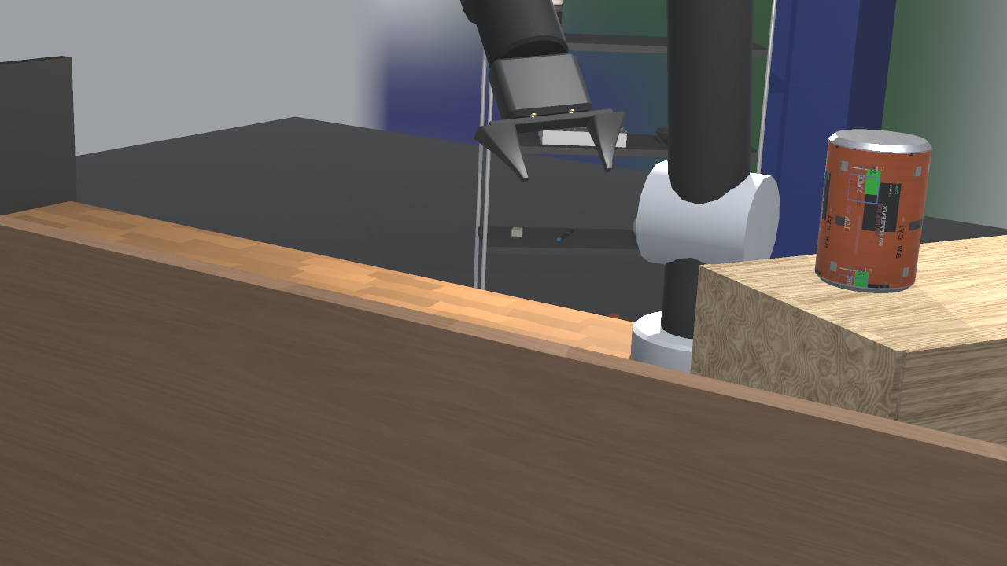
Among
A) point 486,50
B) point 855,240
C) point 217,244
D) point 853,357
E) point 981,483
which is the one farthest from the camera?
point 217,244

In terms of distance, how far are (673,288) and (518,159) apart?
0.376 m

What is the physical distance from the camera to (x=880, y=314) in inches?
40.02

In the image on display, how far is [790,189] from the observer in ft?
12.299

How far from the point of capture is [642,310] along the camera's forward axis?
434.4 centimetres

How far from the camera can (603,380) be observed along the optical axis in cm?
79.6

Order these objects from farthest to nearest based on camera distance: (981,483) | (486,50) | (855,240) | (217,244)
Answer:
(217,244) → (486,50) → (855,240) → (981,483)

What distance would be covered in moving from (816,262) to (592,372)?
35.9cm

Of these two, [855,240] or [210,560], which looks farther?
[855,240]

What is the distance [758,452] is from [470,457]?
0.182 meters

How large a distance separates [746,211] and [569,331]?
28.0 cm

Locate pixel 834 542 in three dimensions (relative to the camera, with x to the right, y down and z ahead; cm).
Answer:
(16.9, 13.3, 74.4)

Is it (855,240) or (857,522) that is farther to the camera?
(855,240)

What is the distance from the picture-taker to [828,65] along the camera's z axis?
3.627 m

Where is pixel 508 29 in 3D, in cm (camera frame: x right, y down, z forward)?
(0.4, -20.9, 120.1)

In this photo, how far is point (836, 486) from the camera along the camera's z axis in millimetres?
737

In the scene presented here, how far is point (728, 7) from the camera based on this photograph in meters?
1.358

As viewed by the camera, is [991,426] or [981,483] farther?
[991,426]

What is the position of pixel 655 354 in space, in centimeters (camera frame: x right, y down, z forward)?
(15.5, 7.3, 148.5)

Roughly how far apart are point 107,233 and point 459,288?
0.510 meters

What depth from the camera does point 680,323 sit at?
149.4 cm

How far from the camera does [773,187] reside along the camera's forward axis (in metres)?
1.482

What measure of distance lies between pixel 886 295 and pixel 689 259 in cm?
42.2
